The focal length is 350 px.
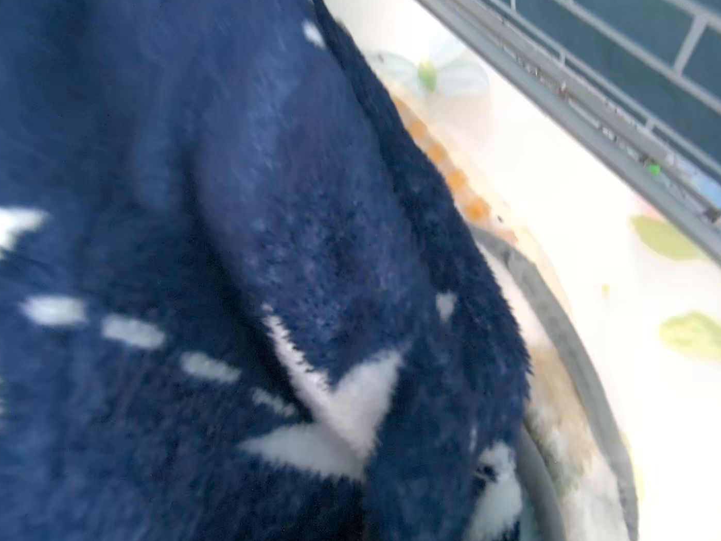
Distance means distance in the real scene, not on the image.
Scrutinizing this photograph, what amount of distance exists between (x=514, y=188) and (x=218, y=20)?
18.9cm

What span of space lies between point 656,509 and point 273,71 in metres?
0.25

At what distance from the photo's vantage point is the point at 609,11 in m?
0.22

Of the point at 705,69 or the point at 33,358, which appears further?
the point at 705,69

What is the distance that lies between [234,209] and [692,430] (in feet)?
0.78

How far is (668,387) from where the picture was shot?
0.17 metres

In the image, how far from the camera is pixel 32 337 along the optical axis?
72 mm

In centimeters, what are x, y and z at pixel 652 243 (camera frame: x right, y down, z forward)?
(17.7, -1.5, 19.1)

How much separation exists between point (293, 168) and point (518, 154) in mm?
194

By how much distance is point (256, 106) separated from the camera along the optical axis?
0.12 m

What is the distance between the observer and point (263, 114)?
0.374 feet

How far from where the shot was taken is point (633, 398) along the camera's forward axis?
175 millimetres

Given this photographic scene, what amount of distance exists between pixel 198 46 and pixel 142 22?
0.03 metres

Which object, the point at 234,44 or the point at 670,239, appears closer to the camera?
the point at 234,44

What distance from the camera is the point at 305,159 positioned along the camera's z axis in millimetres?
106

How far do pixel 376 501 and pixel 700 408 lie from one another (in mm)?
200

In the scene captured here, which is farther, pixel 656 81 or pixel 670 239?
pixel 656 81

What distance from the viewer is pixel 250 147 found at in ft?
0.36

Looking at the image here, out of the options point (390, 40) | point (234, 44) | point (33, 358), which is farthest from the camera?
point (390, 40)

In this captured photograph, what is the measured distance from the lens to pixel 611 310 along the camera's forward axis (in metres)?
0.19

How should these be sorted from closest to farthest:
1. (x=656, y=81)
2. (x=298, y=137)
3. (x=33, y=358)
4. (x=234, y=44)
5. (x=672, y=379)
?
1. (x=33, y=358)
2. (x=298, y=137)
3. (x=234, y=44)
4. (x=672, y=379)
5. (x=656, y=81)

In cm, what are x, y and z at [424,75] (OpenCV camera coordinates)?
(5.5, -15.2, 28.6)

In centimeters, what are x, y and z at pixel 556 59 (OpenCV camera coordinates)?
(17.7, -17.7, 29.5)
